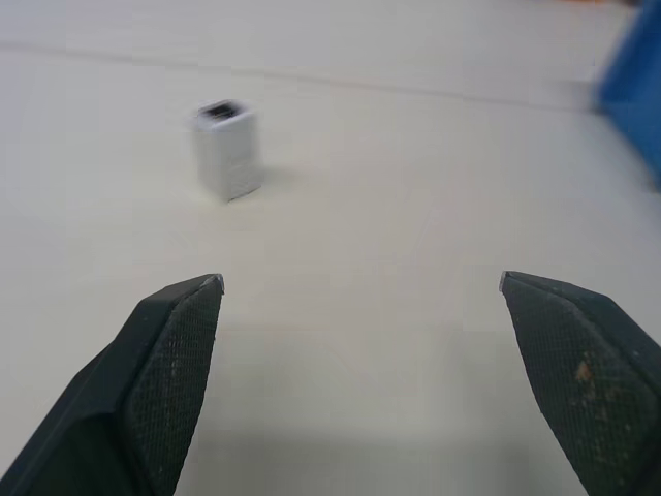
Please determine whether pixel (243, 140) is closer to the camera than pixel (178, 415).
Answer:
Nope.
Which is the far one, the coupler at (227, 150) or pixel (521, 296)?
Answer:
The coupler at (227, 150) sits farther back.
farther from camera: pixel (232, 196) or pixel (156, 380)?
Answer:
It would be pixel (232, 196).
